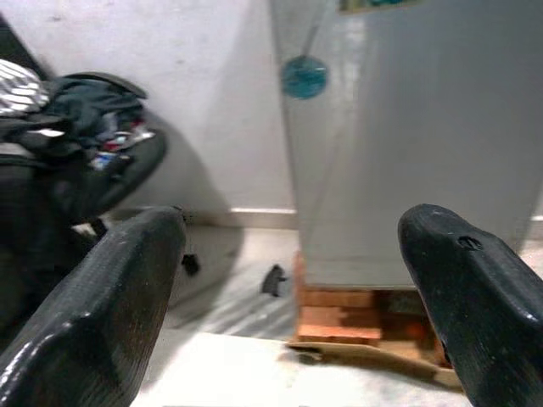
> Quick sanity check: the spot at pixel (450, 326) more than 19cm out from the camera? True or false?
False
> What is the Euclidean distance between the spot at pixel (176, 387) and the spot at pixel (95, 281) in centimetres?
99.1cm
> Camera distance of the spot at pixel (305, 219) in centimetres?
71.5cm
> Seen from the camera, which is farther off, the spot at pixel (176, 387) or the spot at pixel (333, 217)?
The spot at pixel (176, 387)
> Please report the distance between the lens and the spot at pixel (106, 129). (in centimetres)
95.2cm
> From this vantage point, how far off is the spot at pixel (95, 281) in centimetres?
6.1cm
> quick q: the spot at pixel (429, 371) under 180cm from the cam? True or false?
True
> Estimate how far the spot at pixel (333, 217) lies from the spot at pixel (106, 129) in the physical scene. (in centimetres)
68.2cm
